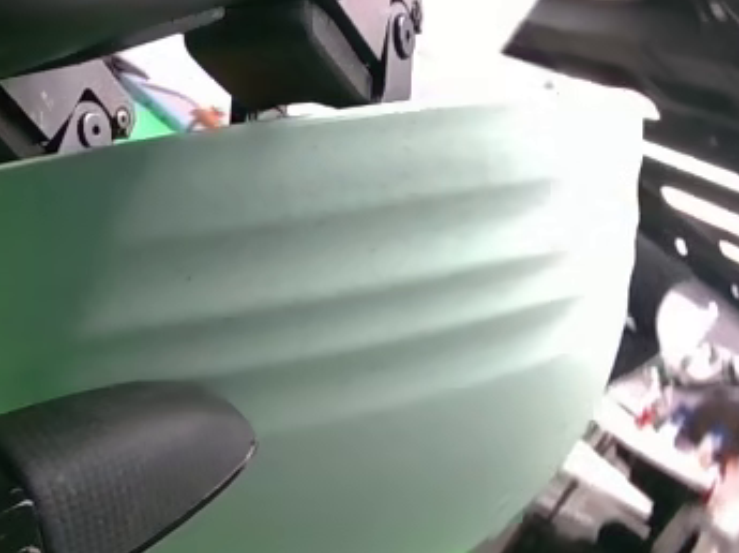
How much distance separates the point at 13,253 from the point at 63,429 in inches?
0.86

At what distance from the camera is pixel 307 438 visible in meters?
0.107

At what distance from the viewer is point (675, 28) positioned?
15.113ft

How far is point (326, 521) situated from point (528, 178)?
0.053 m

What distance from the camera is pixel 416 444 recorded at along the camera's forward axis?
0.115 meters

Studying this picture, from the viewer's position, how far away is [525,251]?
0.375ft

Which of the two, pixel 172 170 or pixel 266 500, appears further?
pixel 266 500

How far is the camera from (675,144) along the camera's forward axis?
539.3cm

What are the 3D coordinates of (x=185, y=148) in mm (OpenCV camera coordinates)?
(-20, -14, 88)

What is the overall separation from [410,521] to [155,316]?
0.167 feet

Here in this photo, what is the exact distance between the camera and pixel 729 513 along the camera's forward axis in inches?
98.57

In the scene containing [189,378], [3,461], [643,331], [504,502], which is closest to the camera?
[3,461]

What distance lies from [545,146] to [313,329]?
0.038 meters

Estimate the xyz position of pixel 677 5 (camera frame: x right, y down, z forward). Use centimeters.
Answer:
(159.3, -140.8, 439.1)

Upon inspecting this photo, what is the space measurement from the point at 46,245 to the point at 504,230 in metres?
0.057

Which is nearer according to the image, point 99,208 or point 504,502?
point 99,208

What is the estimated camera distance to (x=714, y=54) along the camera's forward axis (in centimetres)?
458.4

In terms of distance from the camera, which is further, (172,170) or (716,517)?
(716,517)

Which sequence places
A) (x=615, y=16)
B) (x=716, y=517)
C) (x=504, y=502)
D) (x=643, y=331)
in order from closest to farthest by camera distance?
(x=504, y=502) < (x=643, y=331) < (x=716, y=517) < (x=615, y=16)

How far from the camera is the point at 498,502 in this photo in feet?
0.426

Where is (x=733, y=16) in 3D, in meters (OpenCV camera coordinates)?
(1.778, -1.278, 4.168)

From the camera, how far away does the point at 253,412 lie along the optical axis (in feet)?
0.334

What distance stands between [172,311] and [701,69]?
5.189 metres
